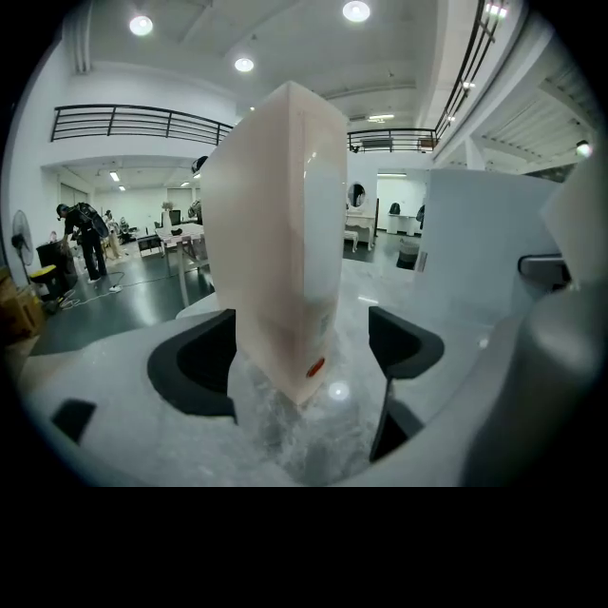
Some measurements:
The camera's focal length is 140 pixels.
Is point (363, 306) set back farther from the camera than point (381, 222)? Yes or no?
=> no
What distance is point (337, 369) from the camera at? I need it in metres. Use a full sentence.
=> From where the picture was taken, point (337, 369) is about 0.18 m away.
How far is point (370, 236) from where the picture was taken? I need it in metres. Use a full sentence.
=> The distance from the camera to point (370, 236) comes out to 3.01 m.
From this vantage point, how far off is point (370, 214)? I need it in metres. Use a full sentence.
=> Seen from the camera, point (370, 214) lies at a depth of 3.25 m.
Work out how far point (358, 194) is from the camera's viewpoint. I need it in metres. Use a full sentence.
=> Relative to the camera, point (358, 194) sits at a depth of 3.31 m.
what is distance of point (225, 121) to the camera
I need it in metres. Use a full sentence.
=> Point (225, 121) appears at a camera distance of 3.61 m.
